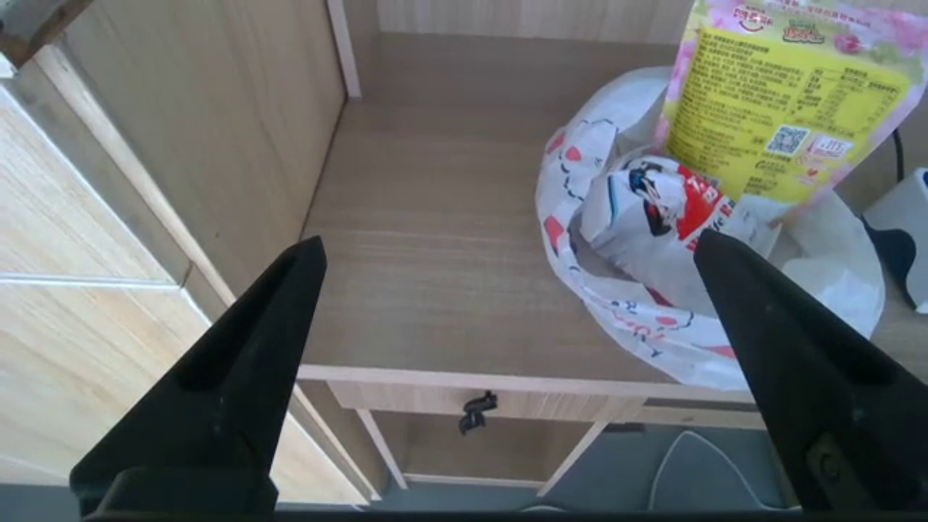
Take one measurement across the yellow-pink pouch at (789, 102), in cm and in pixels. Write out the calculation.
Real span ≈ 16.4 cm
Edges: (674, 71), (892, 131)
Apparent span = √((892 - 674)² + (131 - 71)²) = 226 px
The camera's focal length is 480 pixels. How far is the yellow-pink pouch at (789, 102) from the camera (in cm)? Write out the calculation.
Distance = focal length × real span / apparent span = 480 × 16.4 / 226 = 34.8 cm
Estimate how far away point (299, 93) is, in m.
0.42
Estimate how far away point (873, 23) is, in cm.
34.6
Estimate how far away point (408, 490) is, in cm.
99.1
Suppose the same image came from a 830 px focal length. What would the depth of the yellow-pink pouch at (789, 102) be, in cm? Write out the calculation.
Distance = focal length × real span / apparent span = 830 × 16.4 / 226 = 60.2 cm
